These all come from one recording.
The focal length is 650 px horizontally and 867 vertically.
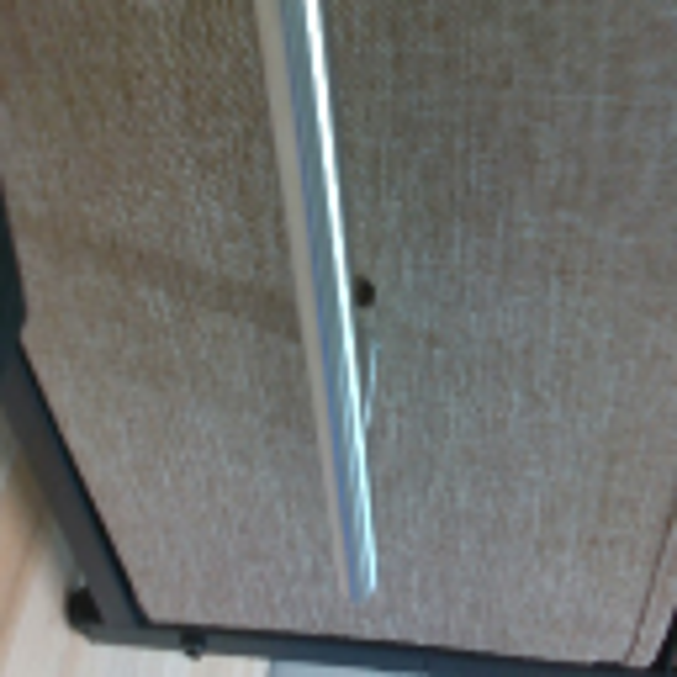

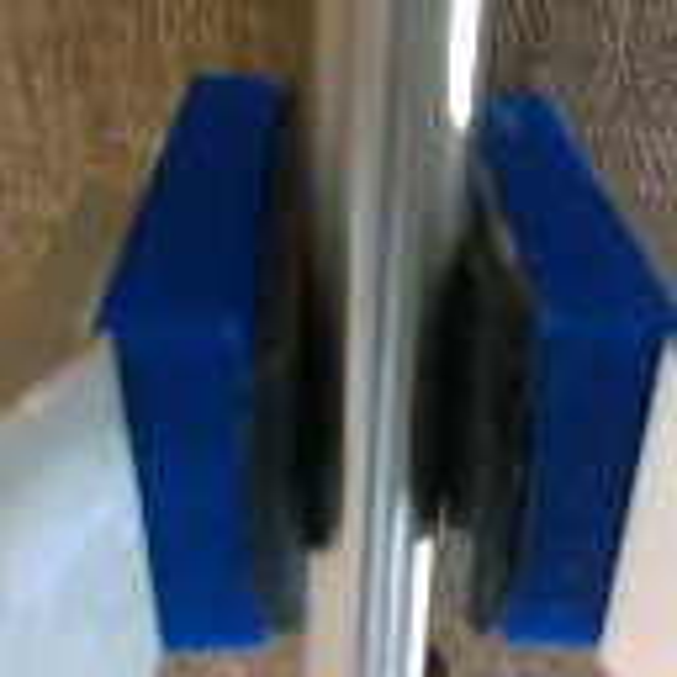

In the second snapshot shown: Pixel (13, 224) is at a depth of 0.240 meters.
